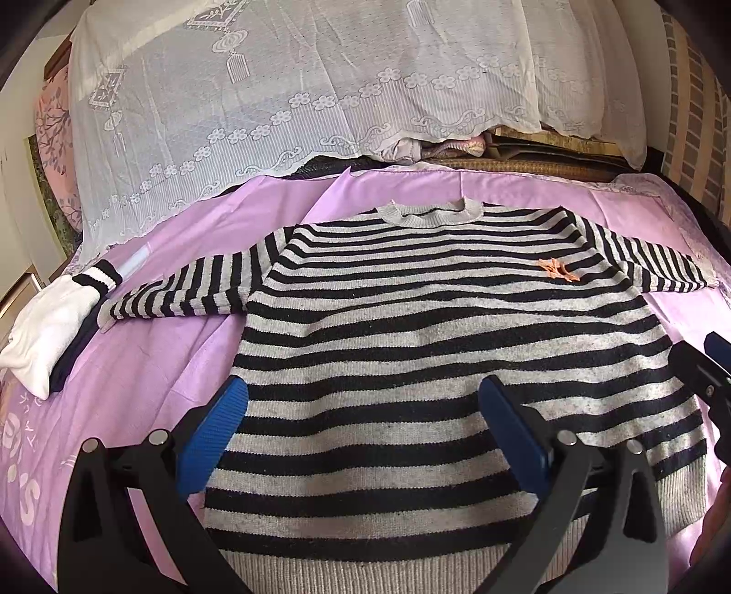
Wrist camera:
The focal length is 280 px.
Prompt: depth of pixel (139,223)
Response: The distance from the camera to pixel (139,223) is 24.2 inches.

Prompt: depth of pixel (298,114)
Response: The distance from the camera to pixel (298,114) is 21.7 inches.

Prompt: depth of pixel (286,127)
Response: The distance from the camera to pixel (286,127) is 22.4 inches.

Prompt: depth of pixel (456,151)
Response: The distance from the camera to pixel (456,151) is 23.1 inches.

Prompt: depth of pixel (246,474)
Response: The distance from the camera to pixel (246,474) is 5.7 inches.

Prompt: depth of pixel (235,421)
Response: The distance from the camera to pixel (235,421) is 3.9 inches.

